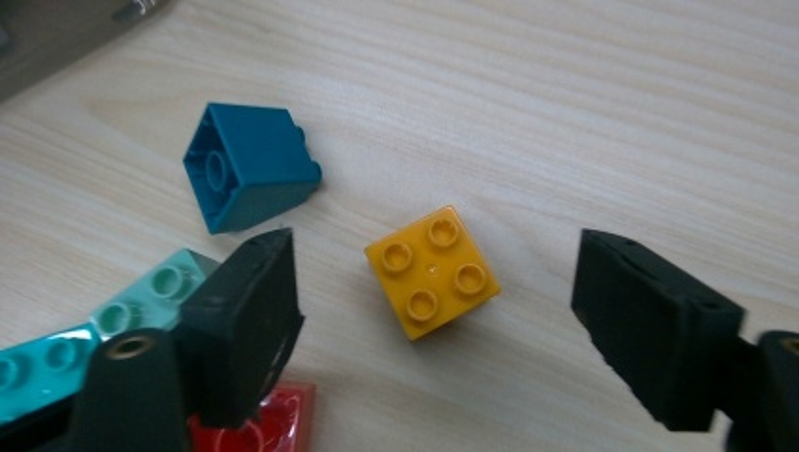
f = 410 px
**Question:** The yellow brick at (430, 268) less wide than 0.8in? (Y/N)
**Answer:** N

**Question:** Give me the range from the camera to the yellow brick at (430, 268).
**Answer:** Maybe 4.9in.

